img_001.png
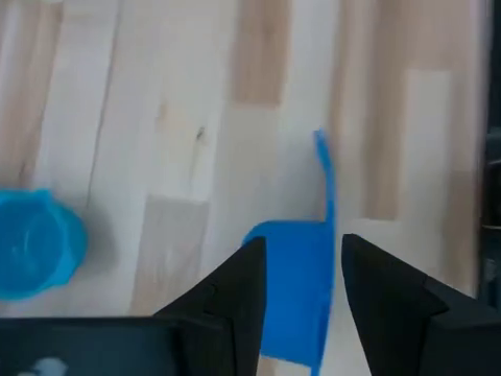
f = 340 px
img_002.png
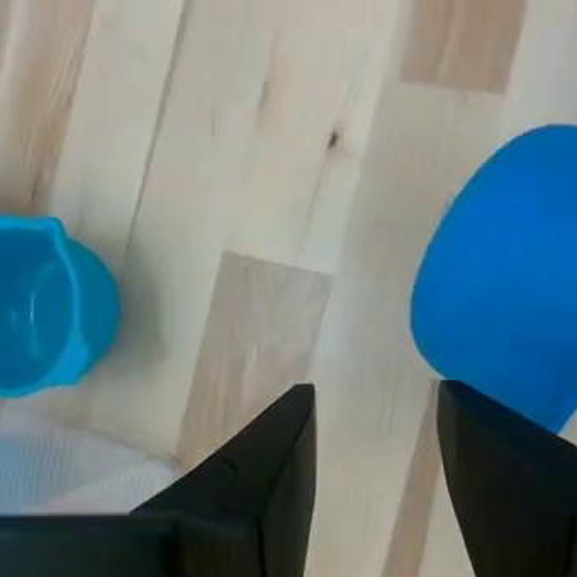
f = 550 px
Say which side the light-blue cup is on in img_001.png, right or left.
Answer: Left
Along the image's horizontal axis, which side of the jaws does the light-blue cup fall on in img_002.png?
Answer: Left
